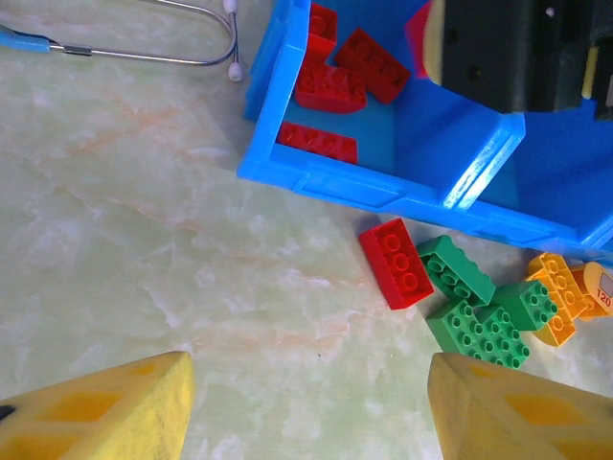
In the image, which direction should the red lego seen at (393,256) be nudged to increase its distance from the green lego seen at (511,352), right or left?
left
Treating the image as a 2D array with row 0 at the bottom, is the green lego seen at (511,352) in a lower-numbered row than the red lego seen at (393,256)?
yes
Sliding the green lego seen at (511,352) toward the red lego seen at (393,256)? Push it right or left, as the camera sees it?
left
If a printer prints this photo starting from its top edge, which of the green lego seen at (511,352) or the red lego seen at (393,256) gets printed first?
the red lego
